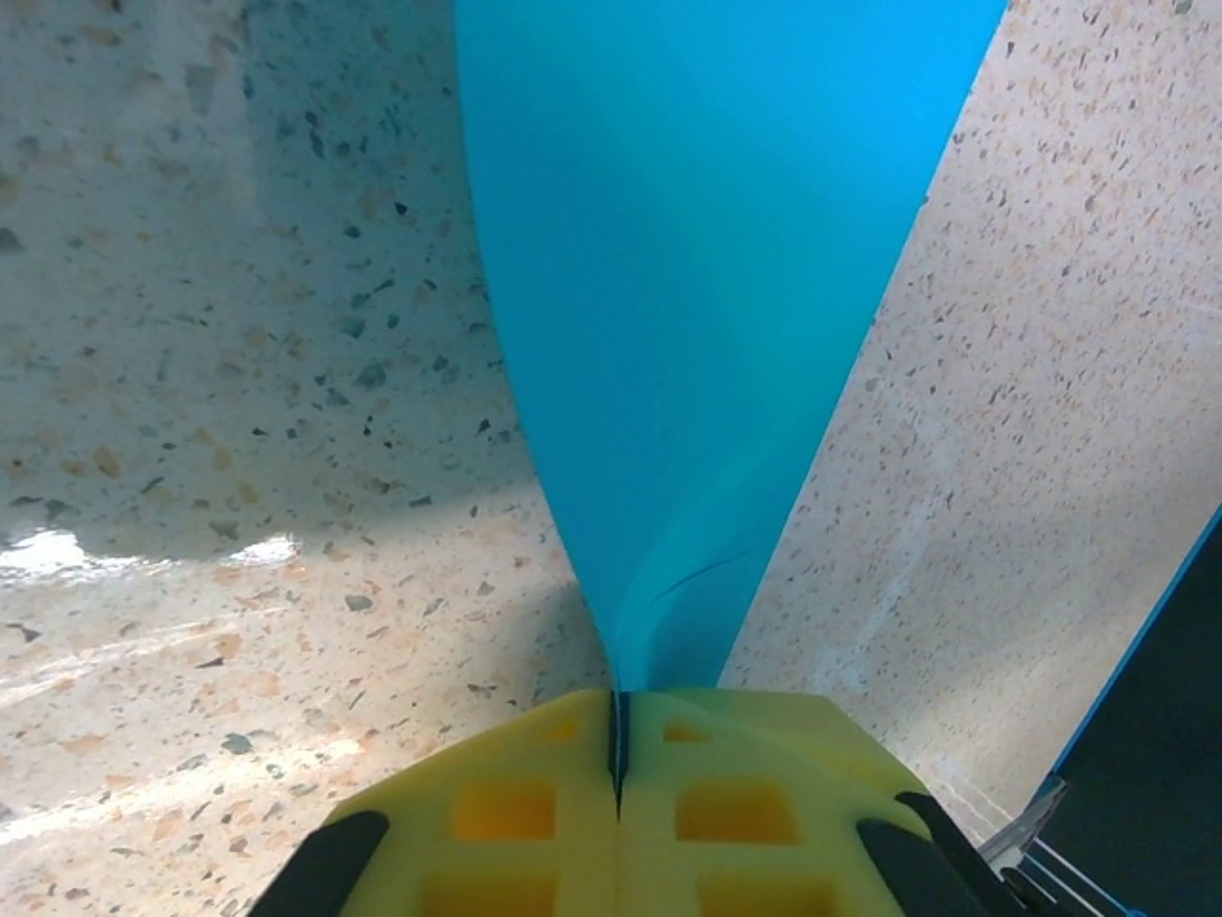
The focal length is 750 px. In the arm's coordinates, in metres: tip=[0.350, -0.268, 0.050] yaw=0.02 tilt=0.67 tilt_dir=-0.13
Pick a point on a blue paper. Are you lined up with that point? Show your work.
Blue paper: pixel (701, 172)
Going straight down, the gripper lands at: (475, 570)
Gap right in the picture ≈ 0.040 m
Gap up in the picture ≈ 0.057 m
Picture right, in the arm's axes = (cos(yaw), sin(yaw)) = (cos(0.02), sin(0.02)) = (1.000, 0.020)
Picture up, in the arm's axes = (-sin(yaw), cos(yaw)) = (-0.020, 1.000)
Move = gap right × picture right + gap up × picture up = 0.040 × (1.000, 0.020) + 0.057 × (-0.020, 1.000) = (0.039, 0.058) m
Target = tip + move = (0.350, -0.268) + (0.039, 0.058) = (0.389, -0.210) m
Length of the move = √(0.039² + 0.058²) = 0.070 m
Lined up (within 0.02 m)? 0.070 ≥ 0.02, so no
